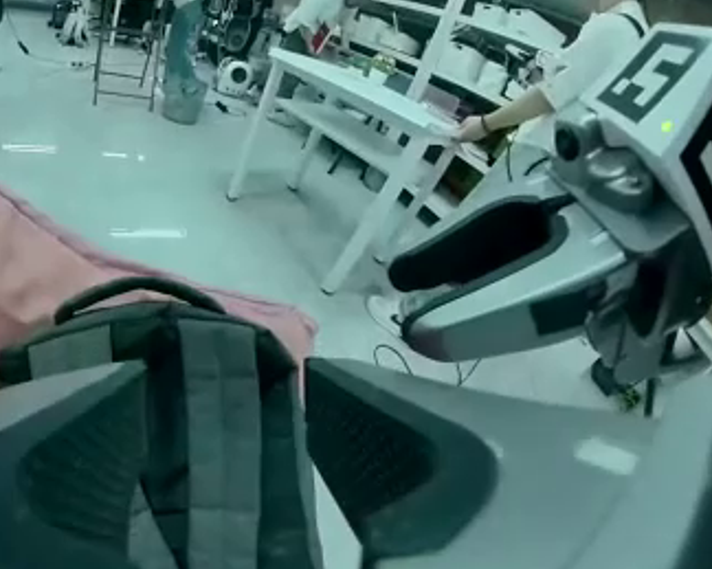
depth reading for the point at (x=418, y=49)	2.53 m
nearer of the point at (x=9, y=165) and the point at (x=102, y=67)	the point at (x=9, y=165)
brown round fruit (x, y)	not in the image
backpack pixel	(x=194, y=387)
